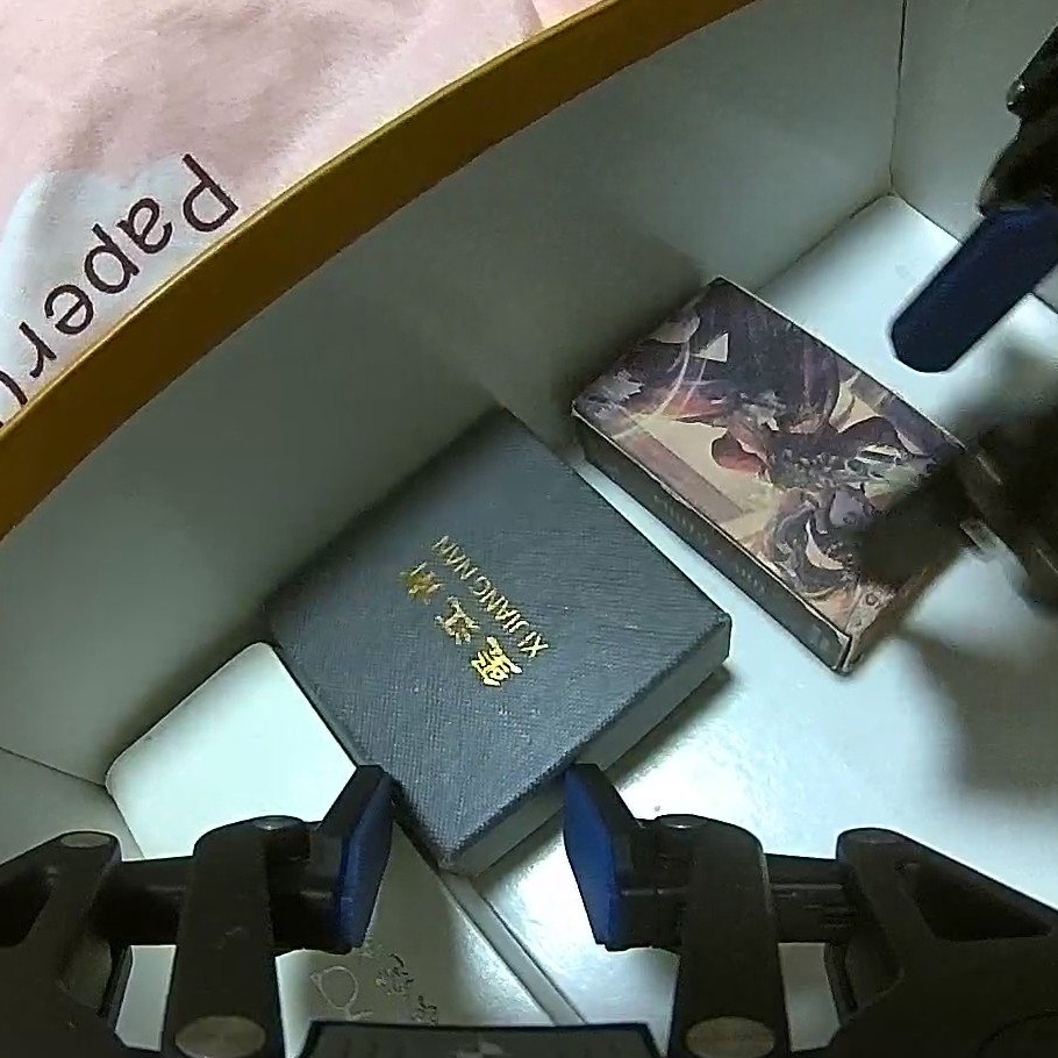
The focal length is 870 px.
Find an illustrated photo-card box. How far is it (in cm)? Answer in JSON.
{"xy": [730, 420], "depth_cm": 17.3}
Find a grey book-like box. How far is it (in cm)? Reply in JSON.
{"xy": [491, 629], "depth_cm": 15.1}
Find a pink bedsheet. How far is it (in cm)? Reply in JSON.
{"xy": [111, 52], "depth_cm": 22.2}
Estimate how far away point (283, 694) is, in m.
0.171
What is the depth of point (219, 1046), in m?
0.059
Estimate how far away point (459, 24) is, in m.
0.218
